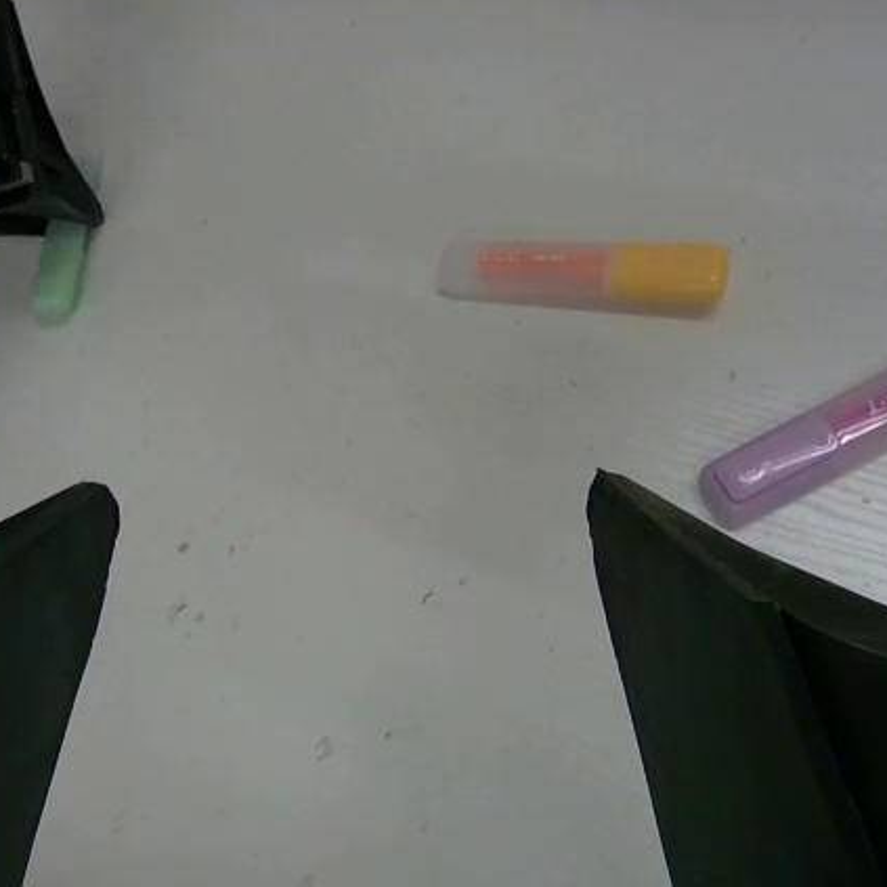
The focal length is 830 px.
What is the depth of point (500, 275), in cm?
35.4
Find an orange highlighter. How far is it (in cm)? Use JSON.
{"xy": [586, 271], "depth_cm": 33.6}
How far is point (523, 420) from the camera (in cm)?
33.8
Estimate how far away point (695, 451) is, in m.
0.309
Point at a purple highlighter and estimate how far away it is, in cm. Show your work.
Pixel: (873, 418)
Endpoints: (852, 387), (886, 449)
Size in pixels = √((886 − 852)² + (449 − 387)²) = 71 px
Physical size ≈ 2.4 cm
Depth = focal length × physical size ÷ size in pixels = 830 × 2.4 ÷ 71 = 28.1 cm
